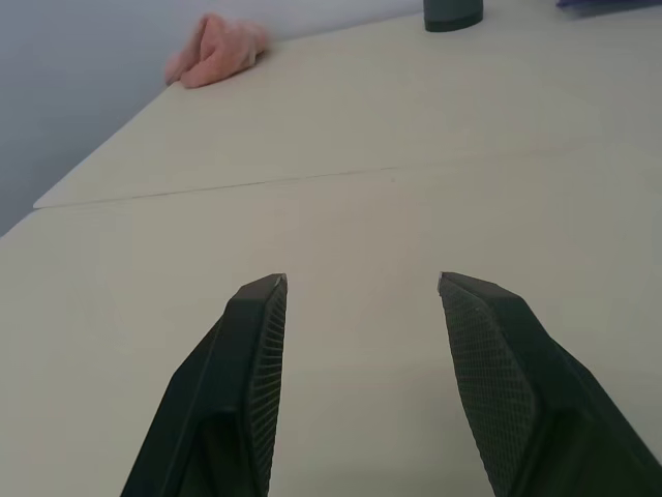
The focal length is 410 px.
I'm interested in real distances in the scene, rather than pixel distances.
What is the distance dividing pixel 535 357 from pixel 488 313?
11 mm

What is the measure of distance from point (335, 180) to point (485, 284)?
201 mm

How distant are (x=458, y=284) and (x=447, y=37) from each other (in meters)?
0.44

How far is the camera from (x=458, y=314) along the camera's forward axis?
87 mm

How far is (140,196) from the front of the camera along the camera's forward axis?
34.6 cm

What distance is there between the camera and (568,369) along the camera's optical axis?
61 mm

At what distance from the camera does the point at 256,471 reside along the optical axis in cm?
6.5

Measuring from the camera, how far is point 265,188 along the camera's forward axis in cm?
29.2

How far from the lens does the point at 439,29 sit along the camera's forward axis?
1.530 ft

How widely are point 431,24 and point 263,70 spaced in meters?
0.21

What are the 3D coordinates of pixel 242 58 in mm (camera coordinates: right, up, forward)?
(-116, 251, 527)

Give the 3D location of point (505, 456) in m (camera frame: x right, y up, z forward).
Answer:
(0.029, -0.034, 0.067)

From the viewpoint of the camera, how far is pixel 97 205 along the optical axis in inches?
13.99

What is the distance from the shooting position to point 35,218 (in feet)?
1.21

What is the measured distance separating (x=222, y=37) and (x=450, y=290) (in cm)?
53.4

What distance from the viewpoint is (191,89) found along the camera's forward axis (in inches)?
21.51

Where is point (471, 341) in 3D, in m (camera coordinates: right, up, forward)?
(0.027, -0.018, 0.080)
